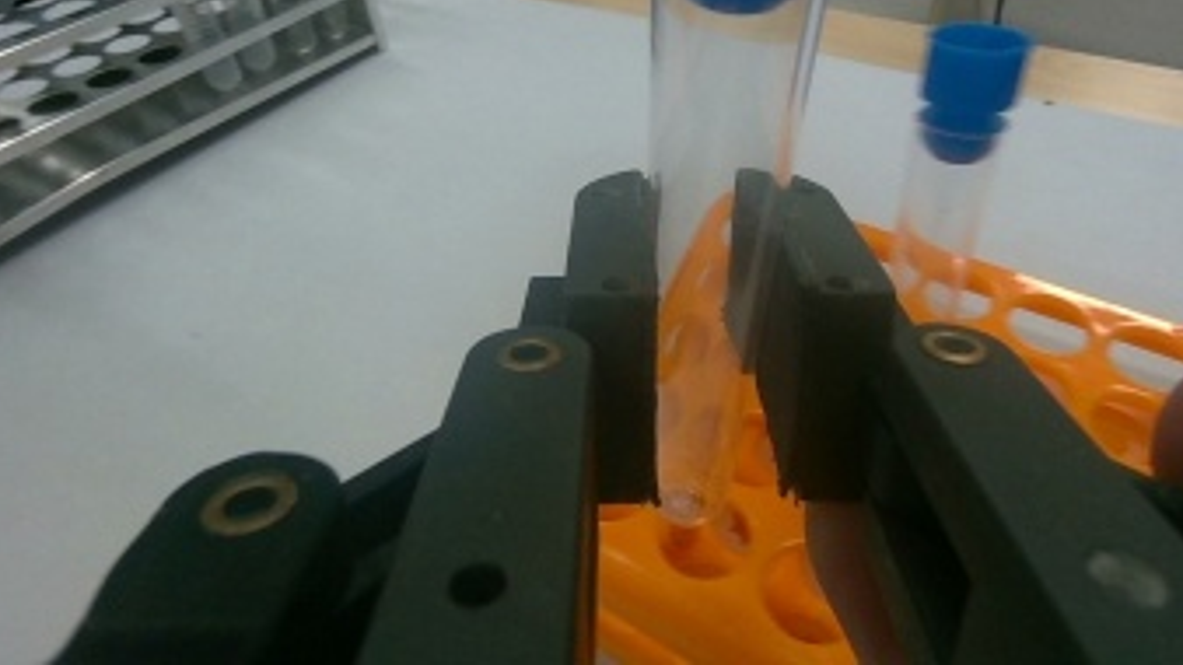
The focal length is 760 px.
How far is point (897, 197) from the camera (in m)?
0.30
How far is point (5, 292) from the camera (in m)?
0.28
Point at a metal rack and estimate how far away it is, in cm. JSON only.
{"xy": [57, 92], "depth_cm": 30.5}
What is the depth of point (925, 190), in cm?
13.5
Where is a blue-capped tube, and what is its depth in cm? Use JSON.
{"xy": [974, 50], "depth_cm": 11.9}
